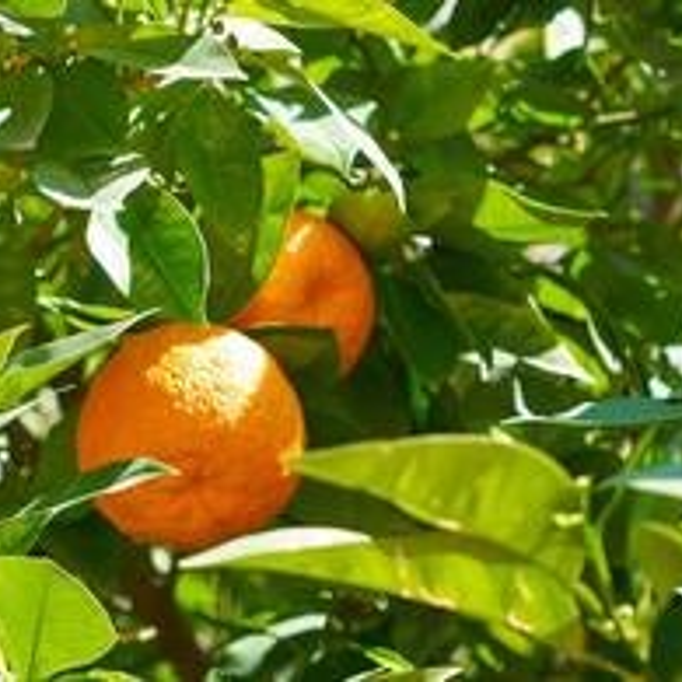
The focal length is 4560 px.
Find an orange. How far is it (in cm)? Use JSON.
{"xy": [194, 435], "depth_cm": 149.1}
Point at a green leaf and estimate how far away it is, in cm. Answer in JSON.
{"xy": [417, 575], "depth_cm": 120.1}
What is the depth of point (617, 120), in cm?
194.7
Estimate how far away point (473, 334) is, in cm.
171.5
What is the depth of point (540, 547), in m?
1.186
